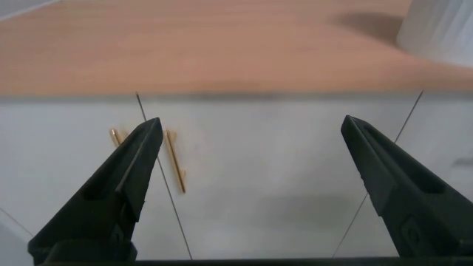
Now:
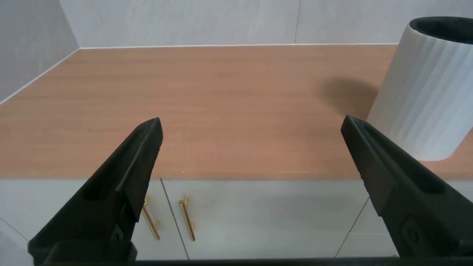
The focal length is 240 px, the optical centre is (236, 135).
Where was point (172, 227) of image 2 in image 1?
[159, 179]
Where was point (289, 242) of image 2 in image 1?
[303, 205]
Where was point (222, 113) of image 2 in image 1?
[220, 38]
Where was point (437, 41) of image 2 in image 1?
out of view
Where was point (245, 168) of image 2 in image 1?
[248, 76]
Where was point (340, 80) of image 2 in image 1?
[358, 15]
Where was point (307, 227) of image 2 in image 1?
[327, 180]
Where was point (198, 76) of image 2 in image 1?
[192, 16]
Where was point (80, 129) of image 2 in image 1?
[44, 55]
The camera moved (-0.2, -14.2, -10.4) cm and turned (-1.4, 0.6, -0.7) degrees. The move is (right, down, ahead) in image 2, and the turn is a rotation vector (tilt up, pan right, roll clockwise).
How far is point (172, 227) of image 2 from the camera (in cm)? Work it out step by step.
Same point in image 1: (159, 179)
Lens distortion: small
Corrected for the turn = (159, 179) rotated by (1.4, -0.6, 0.7) degrees = (156, 172)
Shift in y = 172 − 227 = -55 px
Pixels from centre = 172 − 135 = 37 px
Depth = (focal length × move down − pixels from centre × move ahead) ÷ shift = (240 × (-14.2) − 37 × (-10.4)) ÷ (-55) = (-3408 − (-384.8)) ÷ (-55) = -3023.2 ÷ (-55) = 55.0 cm
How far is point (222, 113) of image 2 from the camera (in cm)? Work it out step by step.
Same point in image 1: (220, 38)
Lens distortion: small
Corrected for the turn = (220, 38) rotated by (1.4, -0.6, 0.7) degrees = (219, 31)
Shift in y = 31 − 113 = -82 px
Pixels from centre = 31 − 135 = -104 px
Depth = (focal length × move down − pixels from centre × move ahead) ÷ shift = (240 × (-14.2) − (-104) × (-10.4)) ÷ (-82) = (-3408 − 1081.6) ÷ (-82) = -4489.6 ÷ (-82) = 54.8 cm
